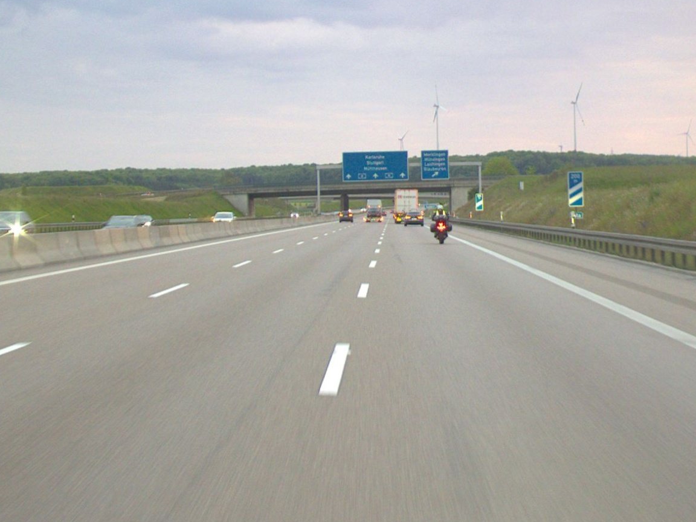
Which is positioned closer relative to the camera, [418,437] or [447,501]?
[447,501]

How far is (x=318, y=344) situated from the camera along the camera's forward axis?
70.8ft

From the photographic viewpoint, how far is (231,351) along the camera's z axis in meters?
20.5

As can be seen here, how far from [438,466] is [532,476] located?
63 centimetres

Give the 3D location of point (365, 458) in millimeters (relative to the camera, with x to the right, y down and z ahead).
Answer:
(104, 1152, 12204)

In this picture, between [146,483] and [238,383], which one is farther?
[238,383]

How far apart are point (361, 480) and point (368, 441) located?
1.89 metres

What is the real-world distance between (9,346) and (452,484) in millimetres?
10641

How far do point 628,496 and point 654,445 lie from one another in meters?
2.25

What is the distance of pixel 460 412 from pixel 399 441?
184 cm

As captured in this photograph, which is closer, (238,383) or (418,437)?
(418,437)

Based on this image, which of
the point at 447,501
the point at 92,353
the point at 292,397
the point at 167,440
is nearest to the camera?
the point at 447,501

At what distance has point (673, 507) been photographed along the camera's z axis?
399 inches

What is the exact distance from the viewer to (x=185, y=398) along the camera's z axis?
621 inches

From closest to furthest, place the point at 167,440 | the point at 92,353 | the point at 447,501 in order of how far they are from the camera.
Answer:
the point at 447,501 < the point at 167,440 < the point at 92,353

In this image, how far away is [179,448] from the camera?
12.6m

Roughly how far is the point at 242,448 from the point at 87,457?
1.03 metres

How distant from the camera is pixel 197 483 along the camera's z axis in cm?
1118

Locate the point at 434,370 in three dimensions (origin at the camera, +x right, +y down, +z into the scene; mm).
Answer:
(780, 970, 18580)

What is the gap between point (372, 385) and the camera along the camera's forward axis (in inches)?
667

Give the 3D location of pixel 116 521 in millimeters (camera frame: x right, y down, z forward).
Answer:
(-1085, 1215, 9749)

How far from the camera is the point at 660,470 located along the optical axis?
11668 mm

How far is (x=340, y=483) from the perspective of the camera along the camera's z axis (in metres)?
11.1
